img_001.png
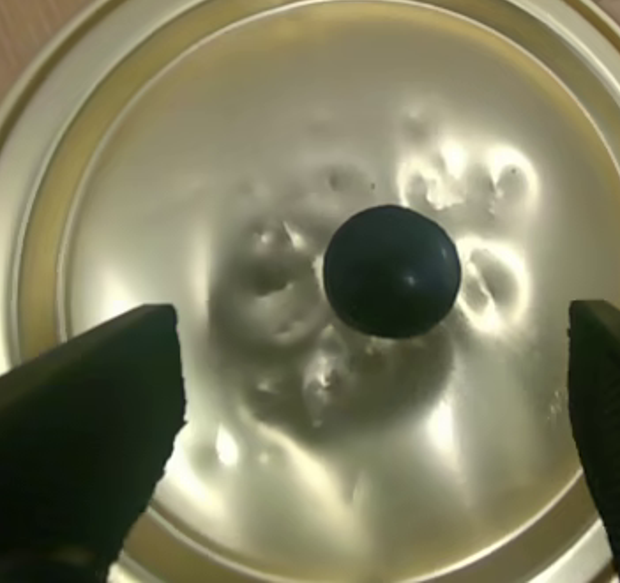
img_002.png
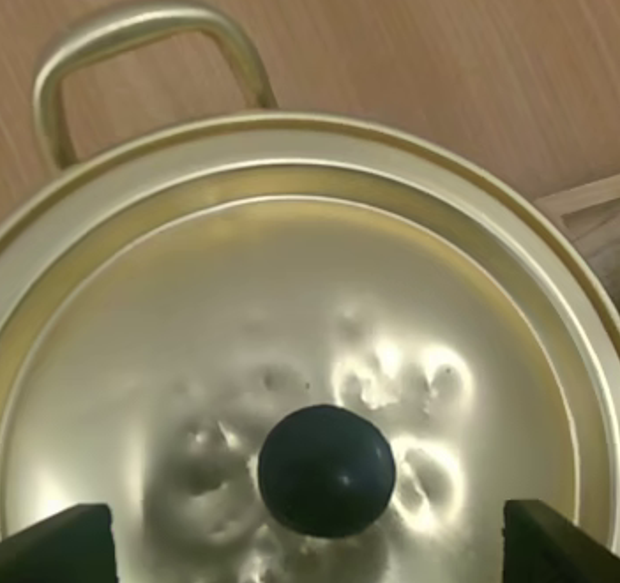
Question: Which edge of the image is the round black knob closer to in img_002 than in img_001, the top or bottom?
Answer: bottom

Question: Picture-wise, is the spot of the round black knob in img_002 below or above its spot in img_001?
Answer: below

